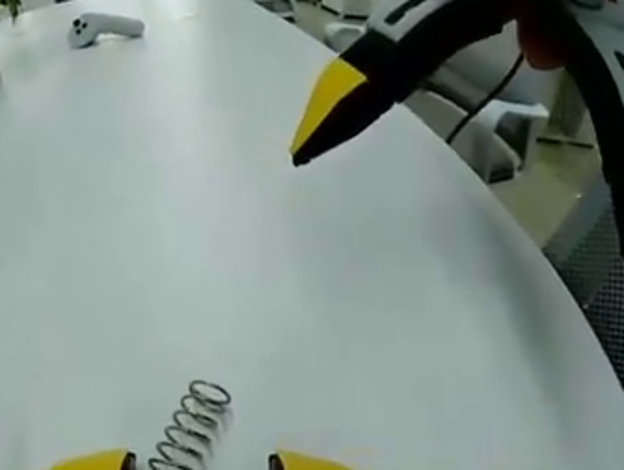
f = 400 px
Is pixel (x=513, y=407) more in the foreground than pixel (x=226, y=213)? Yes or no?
Yes
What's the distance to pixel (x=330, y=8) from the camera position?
446.5 cm
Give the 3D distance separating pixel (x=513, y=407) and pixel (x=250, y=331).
12.1 cm
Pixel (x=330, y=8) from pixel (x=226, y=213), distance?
514.8 cm
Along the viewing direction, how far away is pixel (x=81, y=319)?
14.9 cm
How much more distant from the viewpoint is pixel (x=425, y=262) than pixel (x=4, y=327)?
6.2 cm
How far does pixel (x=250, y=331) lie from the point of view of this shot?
15.7 cm
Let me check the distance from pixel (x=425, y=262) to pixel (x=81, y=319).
17.0 cm
